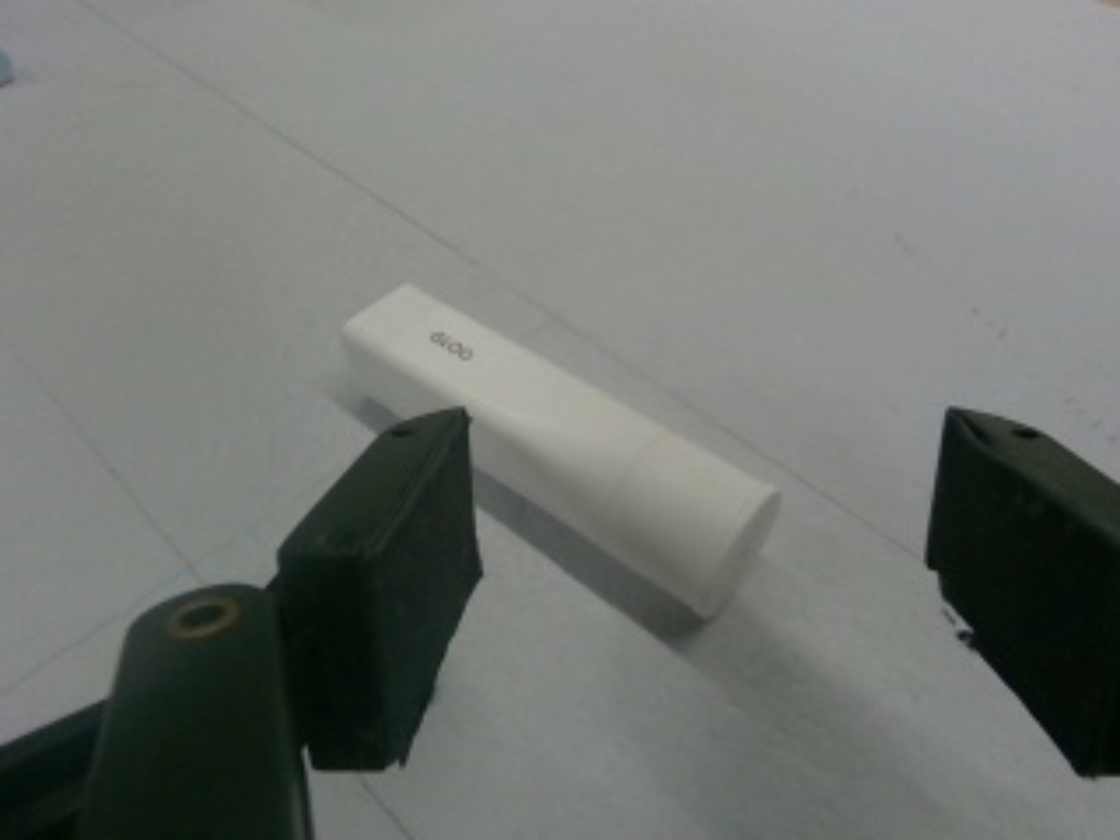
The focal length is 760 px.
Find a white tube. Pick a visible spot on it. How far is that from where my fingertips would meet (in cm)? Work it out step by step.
Where the fingertips would meet: at (696, 463), depth ~ 11.2 cm
White tube: at (659, 502), depth ~ 12.4 cm
Ahead = object depth - fingertip depth = 12.4 - 11.2 = 1.2 cm
Right of the fingertips ~ -0.5 cm
Down from the fingertips ~ 0.7 cm
Distance = sqrt(ahead**2 + right**2 + down**2) = sqrt(1.2**2 + (-0.5)**2 + 0.7**2) = 1.5 cm
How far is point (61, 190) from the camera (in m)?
0.209
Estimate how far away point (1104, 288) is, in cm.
20.0
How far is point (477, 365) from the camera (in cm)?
14.3
